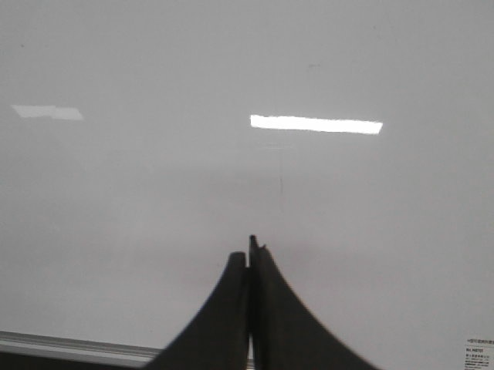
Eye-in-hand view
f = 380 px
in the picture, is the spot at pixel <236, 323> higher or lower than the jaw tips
In the picture, the spot at pixel <236, 323> appears lower than the jaw tips.
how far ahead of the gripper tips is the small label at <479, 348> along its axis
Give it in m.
0.147 meters along the approach axis.
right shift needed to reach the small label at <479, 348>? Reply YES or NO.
YES
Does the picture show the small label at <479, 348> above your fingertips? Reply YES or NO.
NO.
